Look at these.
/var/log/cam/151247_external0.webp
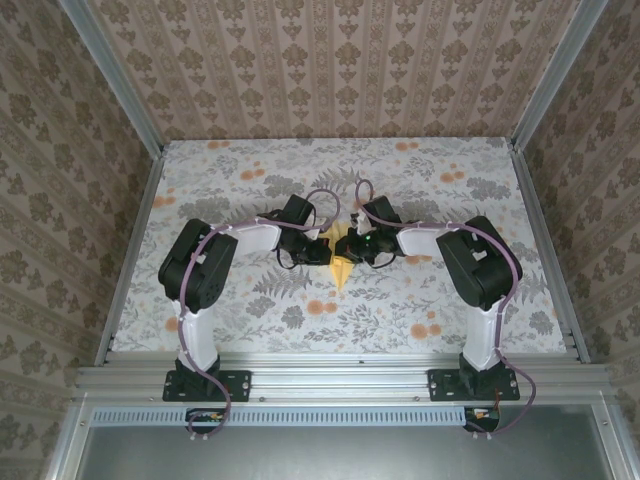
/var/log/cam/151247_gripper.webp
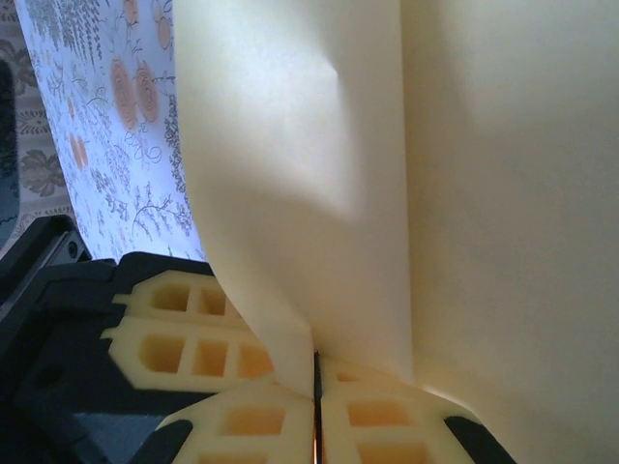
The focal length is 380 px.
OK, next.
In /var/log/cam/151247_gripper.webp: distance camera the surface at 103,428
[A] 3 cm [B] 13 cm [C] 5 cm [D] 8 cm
[D] 8 cm

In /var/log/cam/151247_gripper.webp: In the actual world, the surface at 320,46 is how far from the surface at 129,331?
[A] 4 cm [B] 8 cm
[B] 8 cm

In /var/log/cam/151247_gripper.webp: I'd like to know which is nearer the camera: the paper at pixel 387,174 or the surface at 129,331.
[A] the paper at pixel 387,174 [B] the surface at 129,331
[A] the paper at pixel 387,174

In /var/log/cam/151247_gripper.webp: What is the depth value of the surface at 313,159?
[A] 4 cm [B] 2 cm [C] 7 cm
[C] 7 cm

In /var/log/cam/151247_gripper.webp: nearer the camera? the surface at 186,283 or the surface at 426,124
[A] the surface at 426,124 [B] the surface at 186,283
[A] the surface at 426,124

